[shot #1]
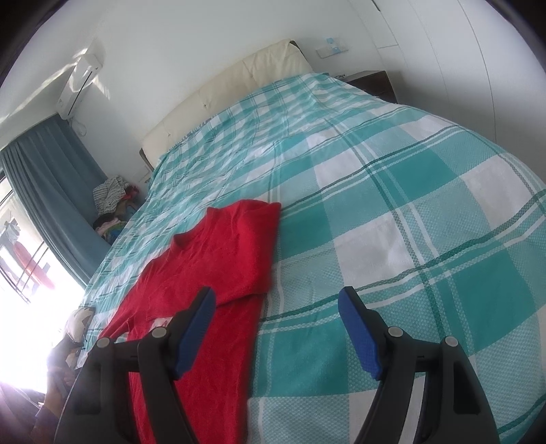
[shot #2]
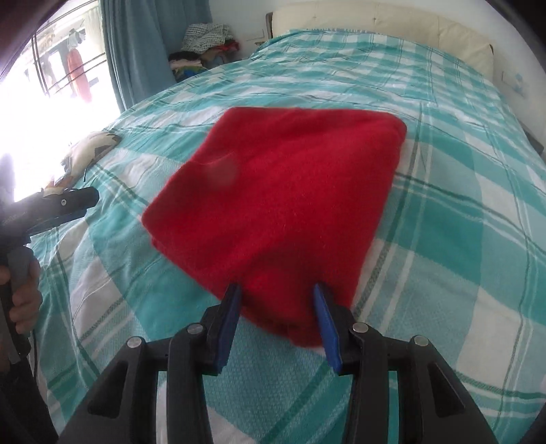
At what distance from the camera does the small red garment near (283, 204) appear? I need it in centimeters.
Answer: 14.4 cm
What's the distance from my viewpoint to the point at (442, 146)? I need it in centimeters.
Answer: 20.0 cm
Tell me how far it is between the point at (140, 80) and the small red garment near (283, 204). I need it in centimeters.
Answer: 187.1 cm
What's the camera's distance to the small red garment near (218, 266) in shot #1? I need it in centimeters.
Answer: 30.6 cm
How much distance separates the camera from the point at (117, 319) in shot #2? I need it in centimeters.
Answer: 13.9 cm
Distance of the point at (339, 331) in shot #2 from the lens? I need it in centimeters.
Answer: 7.5 cm
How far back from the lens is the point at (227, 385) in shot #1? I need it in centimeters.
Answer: 16.5 cm
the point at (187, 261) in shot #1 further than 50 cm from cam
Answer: No
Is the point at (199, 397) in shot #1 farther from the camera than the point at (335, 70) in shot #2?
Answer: No
